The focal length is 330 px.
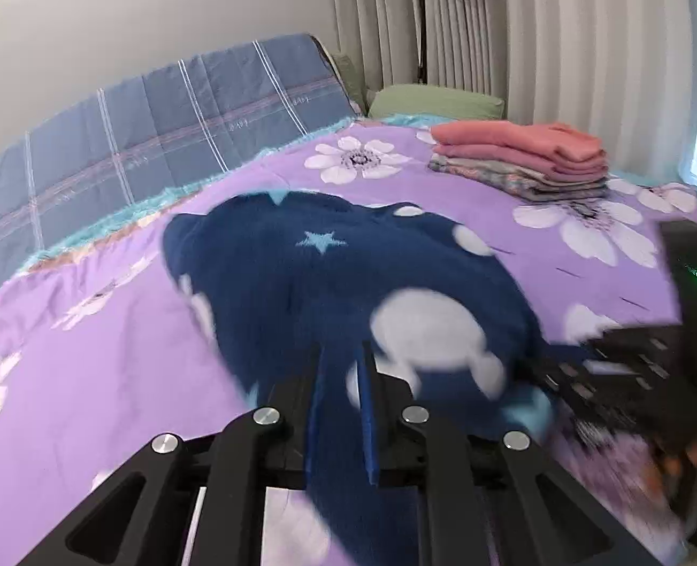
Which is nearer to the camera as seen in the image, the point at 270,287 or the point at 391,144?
the point at 270,287

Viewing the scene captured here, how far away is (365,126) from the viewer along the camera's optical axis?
0.915 m

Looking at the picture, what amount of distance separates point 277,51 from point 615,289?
1.316 m

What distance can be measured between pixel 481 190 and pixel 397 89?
94.7cm

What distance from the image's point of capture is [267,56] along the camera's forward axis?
101.8 cm

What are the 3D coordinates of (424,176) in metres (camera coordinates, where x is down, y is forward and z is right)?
(-0.192, 0.566, 0.138)

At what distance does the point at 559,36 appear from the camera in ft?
2.276

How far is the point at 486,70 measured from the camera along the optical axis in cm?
92.9

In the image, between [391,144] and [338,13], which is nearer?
[391,144]

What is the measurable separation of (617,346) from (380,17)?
1537 millimetres

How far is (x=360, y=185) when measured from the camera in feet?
2.017

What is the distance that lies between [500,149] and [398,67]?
109.6cm

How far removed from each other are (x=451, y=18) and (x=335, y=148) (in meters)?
0.783

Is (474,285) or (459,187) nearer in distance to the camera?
(474,285)

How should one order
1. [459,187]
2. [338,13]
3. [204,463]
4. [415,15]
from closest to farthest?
[204,463] → [459,187] → [415,15] → [338,13]

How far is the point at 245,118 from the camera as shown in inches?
38.69

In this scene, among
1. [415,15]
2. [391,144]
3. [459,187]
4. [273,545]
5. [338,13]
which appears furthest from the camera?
[338,13]

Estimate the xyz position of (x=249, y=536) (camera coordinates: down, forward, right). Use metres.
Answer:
(0.044, 0.042, -0.016)

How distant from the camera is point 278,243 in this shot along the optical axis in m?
0.210

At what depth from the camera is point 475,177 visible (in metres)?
0.488

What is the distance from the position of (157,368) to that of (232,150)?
86.7cm

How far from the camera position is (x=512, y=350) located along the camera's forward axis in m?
0.191

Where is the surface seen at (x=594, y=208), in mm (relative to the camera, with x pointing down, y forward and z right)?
(-105, 379, 364)
